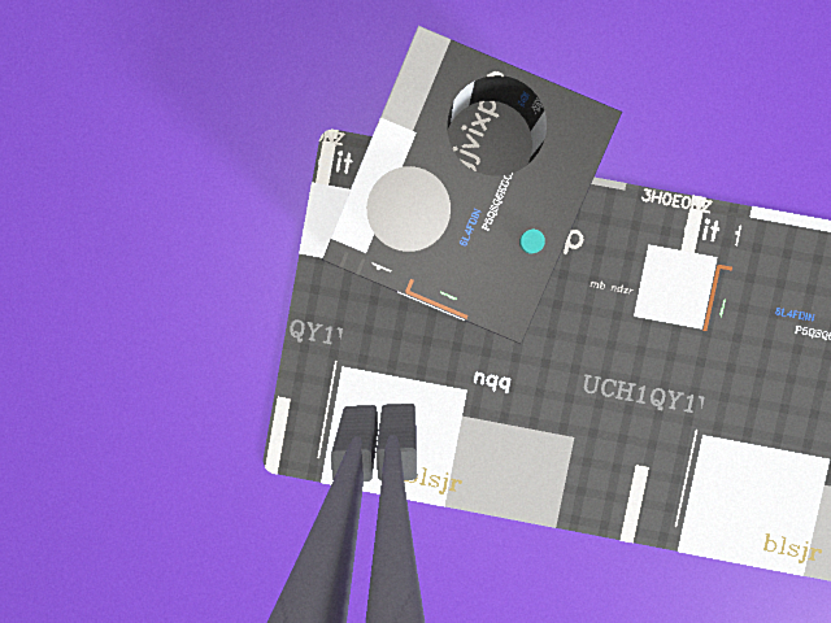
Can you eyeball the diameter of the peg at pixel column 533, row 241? 1cm
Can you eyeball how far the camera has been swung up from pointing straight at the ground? 3°
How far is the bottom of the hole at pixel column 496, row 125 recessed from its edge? 4cm
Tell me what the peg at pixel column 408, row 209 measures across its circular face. 4cm
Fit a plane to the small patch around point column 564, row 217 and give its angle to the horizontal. 0°
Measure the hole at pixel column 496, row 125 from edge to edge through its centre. 5cm
